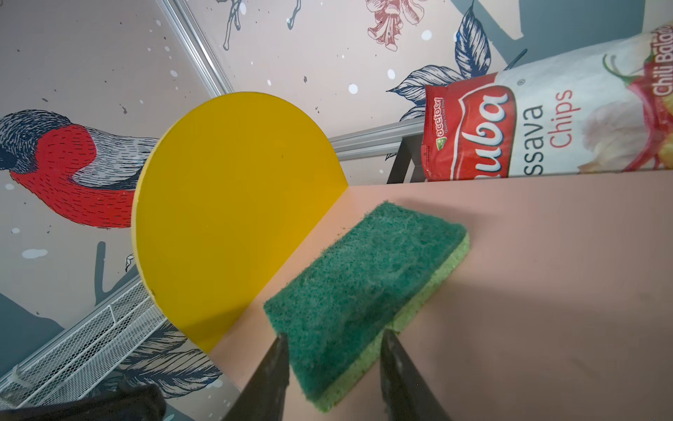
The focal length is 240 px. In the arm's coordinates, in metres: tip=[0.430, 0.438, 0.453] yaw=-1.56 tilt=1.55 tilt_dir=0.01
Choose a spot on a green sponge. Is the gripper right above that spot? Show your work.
Green sponge: at (361, 291)
Spot straight below the gripper: (348, 370)
Error right in the picture ≈ 0.011 m
Error up in the picture ≈ 0.035 m
Picture right, in the arm's axes = (cos(yaw), sin(yaw)) = (cos(-1.56), sin(-1.56)) = (0.011, -1.000)
Picture up, in the arm's axes = (-sin(yaw), cos(yaw)) = (1.000, 0.011)
Move = error right × picture right + error up × picture up = 0.011 × (0.011, -1.000) + 0.035 × (1.000, 0.011) = (0.035, -0.011) m
Target = tip + move = (0.430, 0.438) + (0.035, -0.011) = (0.465, 0.427) m
Length of the move = √(0.035² + (-0.011)²) = 0.037 m
Lined up (within 0.02 m)? 0.037 ≥ 0.02, so no
